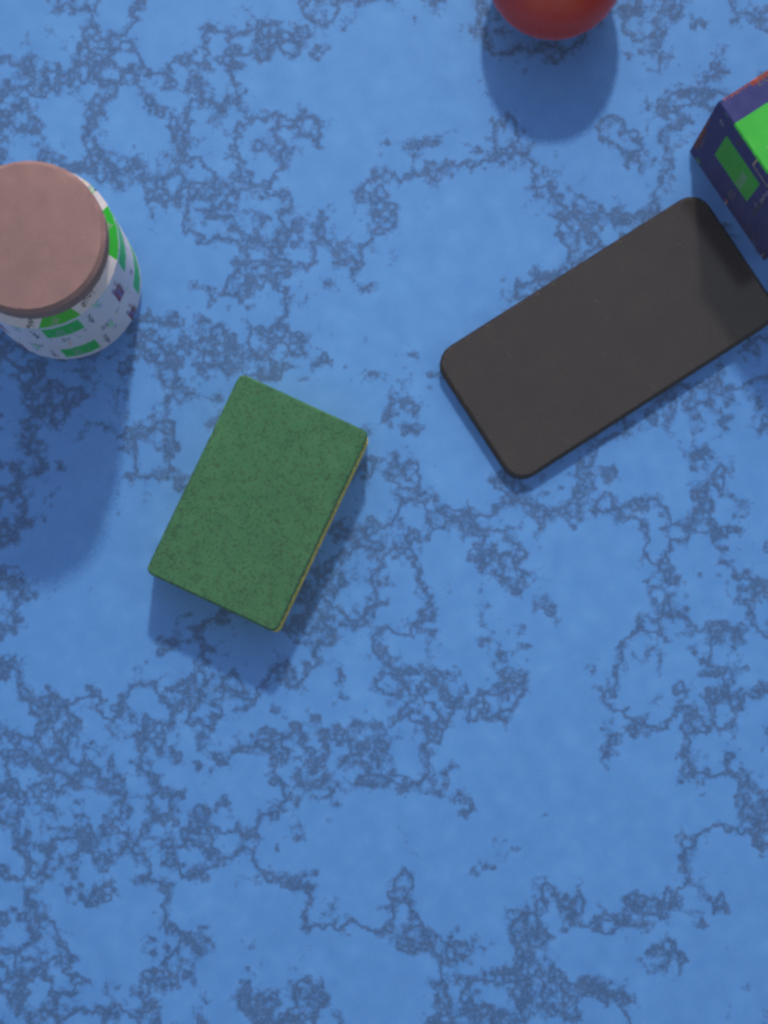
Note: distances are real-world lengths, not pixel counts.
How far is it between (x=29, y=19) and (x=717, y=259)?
37.5 centimetres

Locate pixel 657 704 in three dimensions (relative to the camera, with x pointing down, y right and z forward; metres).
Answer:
(0.096, 0.137, 0.915)

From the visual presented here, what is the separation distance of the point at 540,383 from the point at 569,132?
13.3 cm

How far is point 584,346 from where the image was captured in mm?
924

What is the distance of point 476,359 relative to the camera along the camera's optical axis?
923mm

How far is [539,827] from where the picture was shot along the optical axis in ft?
2.985

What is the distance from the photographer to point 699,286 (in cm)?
92.7

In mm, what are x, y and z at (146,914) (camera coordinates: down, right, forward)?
(199, -117, 906)

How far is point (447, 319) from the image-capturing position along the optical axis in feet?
3.062

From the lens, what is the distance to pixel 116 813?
0.910 meters

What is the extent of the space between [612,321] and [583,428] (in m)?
0.057

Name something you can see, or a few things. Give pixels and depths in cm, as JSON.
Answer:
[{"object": "jar", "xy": [62, 263], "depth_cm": 82.7}, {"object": "phone", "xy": [606, 337], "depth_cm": 92.4}]

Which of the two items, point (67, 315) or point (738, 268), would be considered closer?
point (67, 315)

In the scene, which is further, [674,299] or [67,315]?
[674,299]

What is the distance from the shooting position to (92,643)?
0.918 metres

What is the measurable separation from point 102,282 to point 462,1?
0.255 meters

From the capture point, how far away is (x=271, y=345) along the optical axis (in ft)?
3.058
